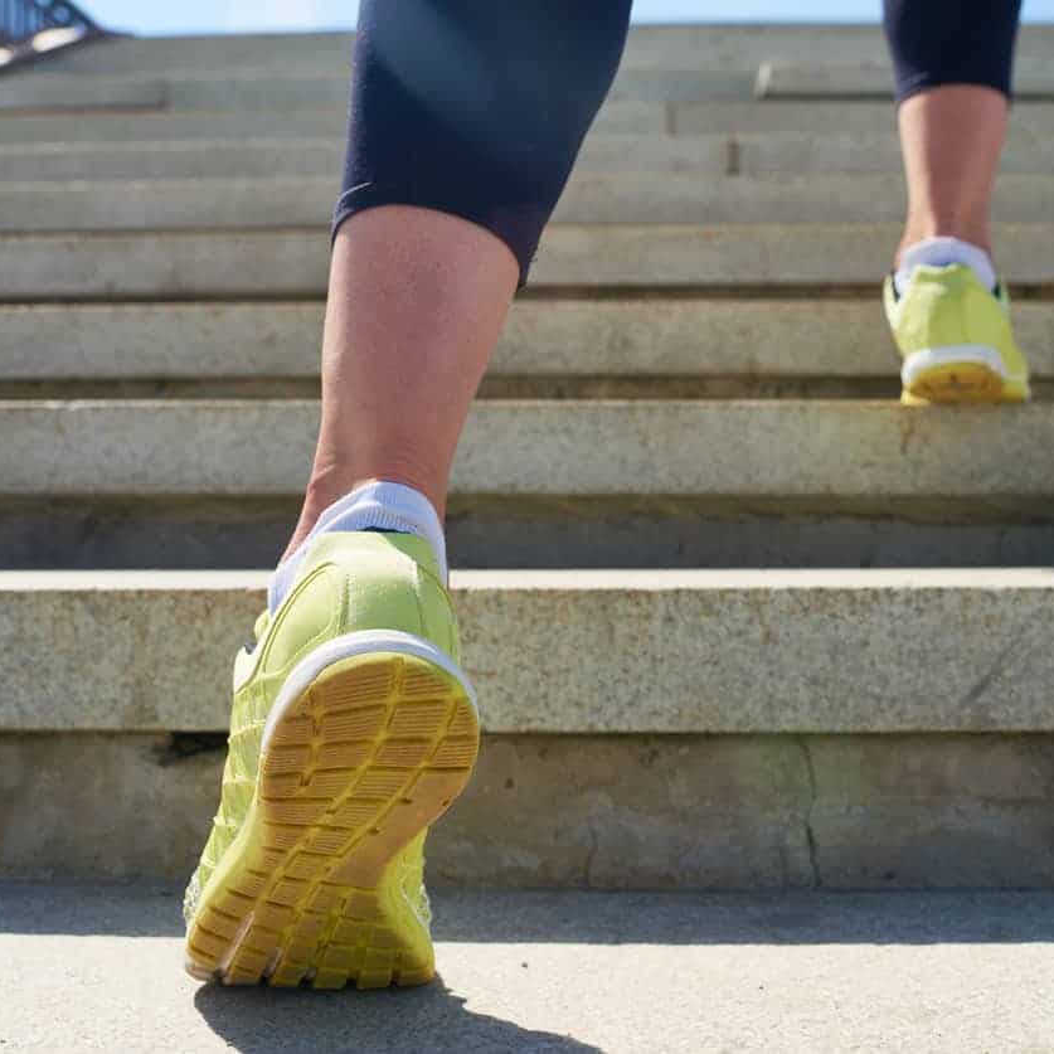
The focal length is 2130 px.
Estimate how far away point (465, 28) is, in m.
0.870
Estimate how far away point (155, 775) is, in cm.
118.0
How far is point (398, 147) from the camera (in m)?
0.880
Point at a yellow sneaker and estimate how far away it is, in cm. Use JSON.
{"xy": [336, 775], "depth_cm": 84.0}
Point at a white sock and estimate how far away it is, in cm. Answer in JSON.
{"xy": [362, 519], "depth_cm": 86.1}
